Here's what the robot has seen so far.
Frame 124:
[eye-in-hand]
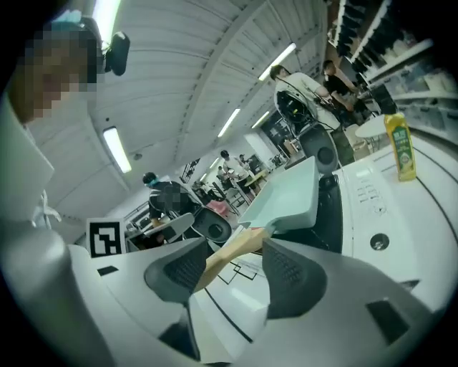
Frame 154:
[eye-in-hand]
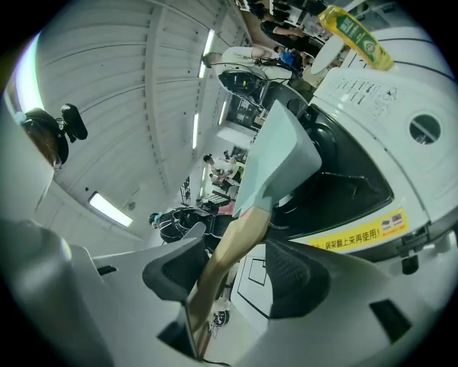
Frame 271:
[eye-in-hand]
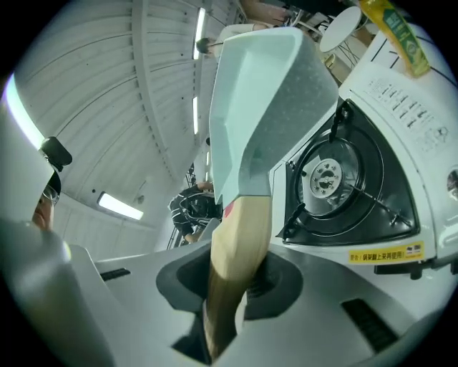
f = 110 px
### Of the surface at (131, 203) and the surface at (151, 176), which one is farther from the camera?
The surface at (151, 176)

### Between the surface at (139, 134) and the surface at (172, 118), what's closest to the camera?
The surface at (139, 134)

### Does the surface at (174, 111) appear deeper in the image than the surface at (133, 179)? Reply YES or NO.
YES

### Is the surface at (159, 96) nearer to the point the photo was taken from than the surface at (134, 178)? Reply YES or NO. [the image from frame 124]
YES

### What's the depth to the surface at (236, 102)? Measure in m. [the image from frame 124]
3.44 meters

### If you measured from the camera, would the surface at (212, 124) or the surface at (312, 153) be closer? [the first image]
The surface at (312, 153)

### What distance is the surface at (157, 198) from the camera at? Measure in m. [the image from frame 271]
3.28 meters

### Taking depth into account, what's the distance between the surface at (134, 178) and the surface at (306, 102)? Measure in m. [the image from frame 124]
4.56 meters

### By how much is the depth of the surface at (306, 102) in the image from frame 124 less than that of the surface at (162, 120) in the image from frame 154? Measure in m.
1.55 meters

